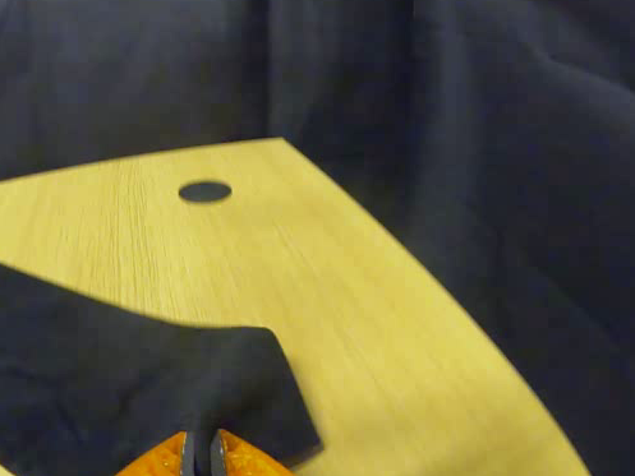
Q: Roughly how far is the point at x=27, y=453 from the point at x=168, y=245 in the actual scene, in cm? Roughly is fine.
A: 20
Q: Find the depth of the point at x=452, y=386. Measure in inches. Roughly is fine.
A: 8
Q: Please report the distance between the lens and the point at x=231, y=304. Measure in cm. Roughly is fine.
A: 25
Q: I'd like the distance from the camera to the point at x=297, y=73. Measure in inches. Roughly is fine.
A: 22
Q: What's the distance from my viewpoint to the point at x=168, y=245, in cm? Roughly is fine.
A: 30
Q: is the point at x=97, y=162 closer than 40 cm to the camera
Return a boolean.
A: False
